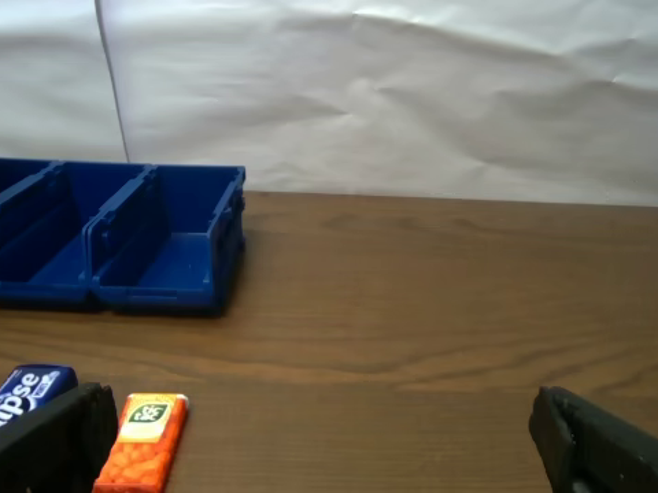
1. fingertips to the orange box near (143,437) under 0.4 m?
Yes
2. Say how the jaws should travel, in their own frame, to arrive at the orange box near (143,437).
Left: 0.110 m, down: 0.145 m, forward: 0.102 m
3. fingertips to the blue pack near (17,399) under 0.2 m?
No
